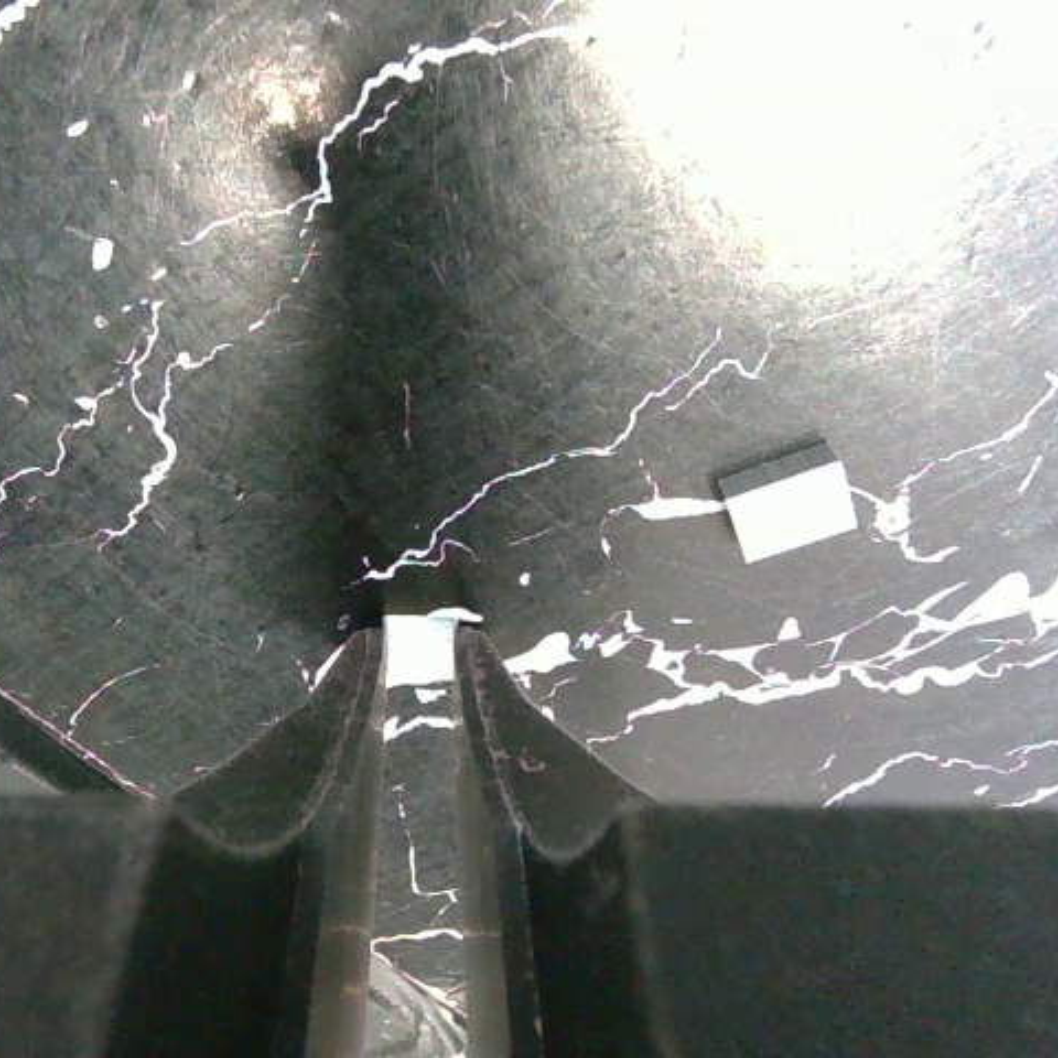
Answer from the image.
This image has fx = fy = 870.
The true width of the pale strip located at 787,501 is 1.7cm.
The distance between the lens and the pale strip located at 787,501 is 12.5cm.
